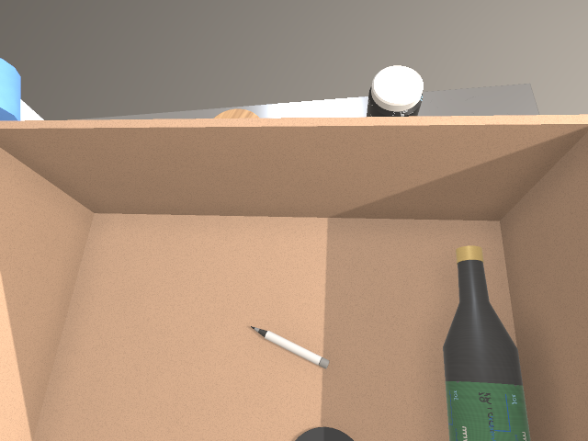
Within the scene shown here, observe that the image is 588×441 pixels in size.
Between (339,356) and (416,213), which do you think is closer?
(339,356)

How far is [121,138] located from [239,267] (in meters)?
0.23

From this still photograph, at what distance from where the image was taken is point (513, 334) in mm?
481

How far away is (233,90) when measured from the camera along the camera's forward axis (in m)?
1.73

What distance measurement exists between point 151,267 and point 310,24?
1.61m

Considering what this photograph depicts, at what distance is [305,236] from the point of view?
55.6 centimetres

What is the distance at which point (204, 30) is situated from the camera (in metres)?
1.88

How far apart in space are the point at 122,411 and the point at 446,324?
1.354ft

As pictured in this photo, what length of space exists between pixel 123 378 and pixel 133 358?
1.03 inches

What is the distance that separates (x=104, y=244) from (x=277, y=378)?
12.40 inches

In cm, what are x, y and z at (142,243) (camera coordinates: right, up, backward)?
(-21.8, -3.4, -57.7)

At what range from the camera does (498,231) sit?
53.1 cm

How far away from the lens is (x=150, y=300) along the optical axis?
0.54 m

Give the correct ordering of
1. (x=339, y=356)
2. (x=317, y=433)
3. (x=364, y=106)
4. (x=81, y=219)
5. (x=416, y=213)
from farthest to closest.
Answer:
(x=364, y=106) > (x=81, y=219) > (x=416, y=213) > (x=339, y=356) > (x=317, y=433)

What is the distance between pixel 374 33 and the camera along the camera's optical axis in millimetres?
1767

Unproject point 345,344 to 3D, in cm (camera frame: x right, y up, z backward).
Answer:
(6.4, -15.3, -49.7)

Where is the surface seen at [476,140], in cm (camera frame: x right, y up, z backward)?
(16.8, 7.4, -36.8)

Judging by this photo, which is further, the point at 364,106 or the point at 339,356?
the point at 364,106

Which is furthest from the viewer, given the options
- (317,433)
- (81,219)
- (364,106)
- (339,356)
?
(364,106)

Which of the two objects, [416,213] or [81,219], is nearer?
[416,213]

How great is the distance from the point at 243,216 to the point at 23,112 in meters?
0.32

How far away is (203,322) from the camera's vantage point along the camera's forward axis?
0.53m

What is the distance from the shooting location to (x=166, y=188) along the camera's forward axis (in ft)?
1.67
